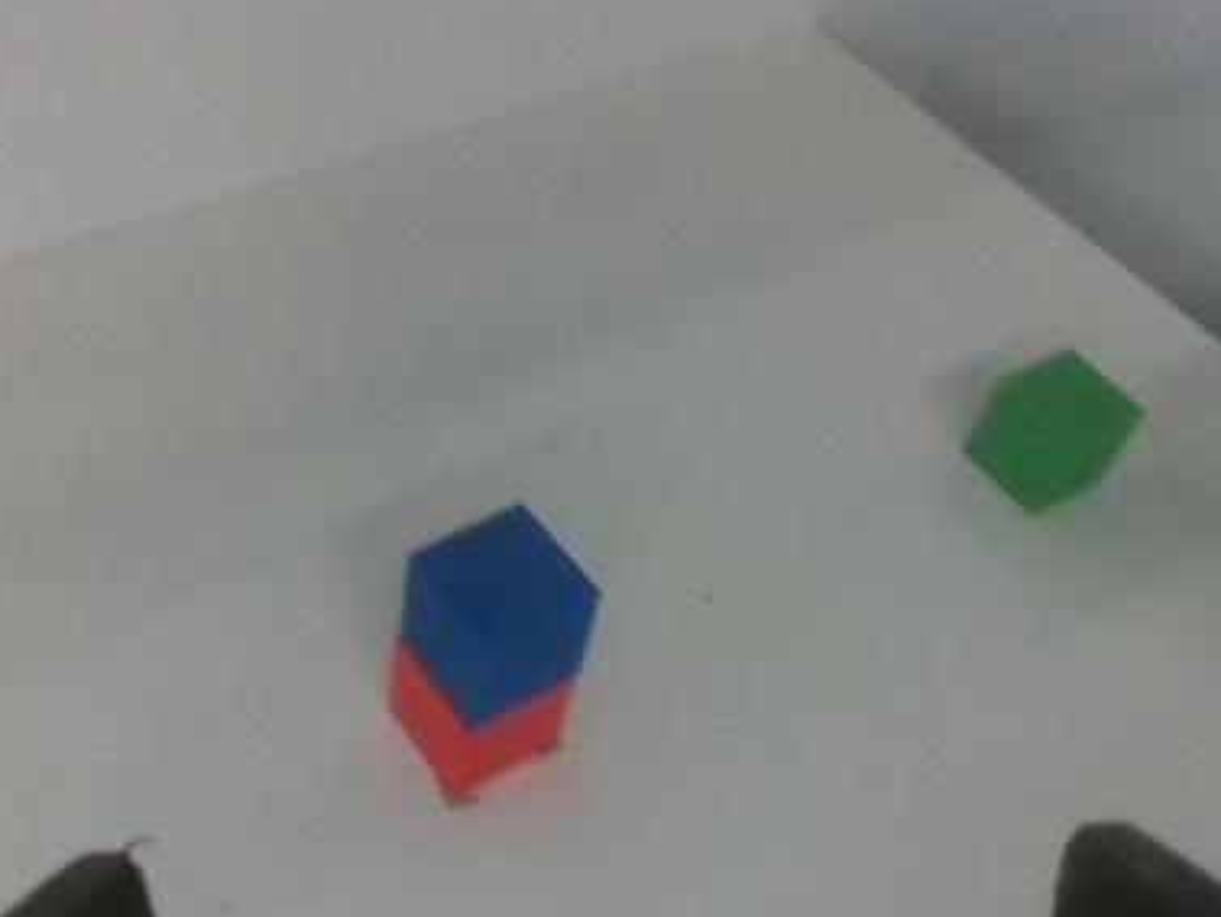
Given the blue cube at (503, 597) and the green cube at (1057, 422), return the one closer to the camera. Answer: the blue cube
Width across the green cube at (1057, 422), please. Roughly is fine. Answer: 7 centimeters
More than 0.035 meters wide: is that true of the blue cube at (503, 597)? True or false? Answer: true
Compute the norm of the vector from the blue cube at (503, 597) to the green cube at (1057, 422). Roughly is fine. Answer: 31 centimeters
